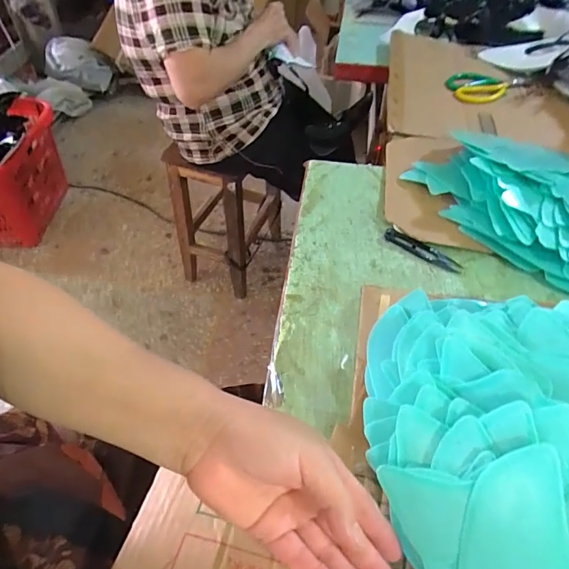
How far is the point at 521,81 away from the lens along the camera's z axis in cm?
84.7

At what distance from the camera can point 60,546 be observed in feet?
1.157

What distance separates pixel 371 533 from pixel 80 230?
1.608 m

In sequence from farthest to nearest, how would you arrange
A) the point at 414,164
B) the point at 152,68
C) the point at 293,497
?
1. the point at 152,68
2. the point at 414,164
3. the point at 293,497

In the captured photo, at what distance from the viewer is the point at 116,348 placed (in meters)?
0.292

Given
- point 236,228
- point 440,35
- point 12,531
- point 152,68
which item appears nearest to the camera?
point 12,531

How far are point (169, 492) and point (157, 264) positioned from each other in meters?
1.203

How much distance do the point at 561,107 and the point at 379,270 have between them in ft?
1.830

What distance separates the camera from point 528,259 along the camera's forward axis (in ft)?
1.667

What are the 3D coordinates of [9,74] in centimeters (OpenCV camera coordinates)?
(-135.8, -104.0, 216.0)

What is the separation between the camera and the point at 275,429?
271 mm

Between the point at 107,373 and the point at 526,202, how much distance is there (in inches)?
19.39

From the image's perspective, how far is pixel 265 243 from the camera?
1.596 m

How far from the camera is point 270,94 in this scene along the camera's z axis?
102.7 cm

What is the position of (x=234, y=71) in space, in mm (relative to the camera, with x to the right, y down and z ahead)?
(-105, -450, 922)

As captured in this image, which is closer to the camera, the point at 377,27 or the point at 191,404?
the point at 191,404

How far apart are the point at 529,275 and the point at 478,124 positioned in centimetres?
38.1

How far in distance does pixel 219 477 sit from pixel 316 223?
37.2cm

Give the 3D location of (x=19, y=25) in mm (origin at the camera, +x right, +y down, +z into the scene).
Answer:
(-1355, -1323, 2233)

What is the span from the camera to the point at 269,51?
3.172 feet

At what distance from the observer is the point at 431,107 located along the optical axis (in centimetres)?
79.8

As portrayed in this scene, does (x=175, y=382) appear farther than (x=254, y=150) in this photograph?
No
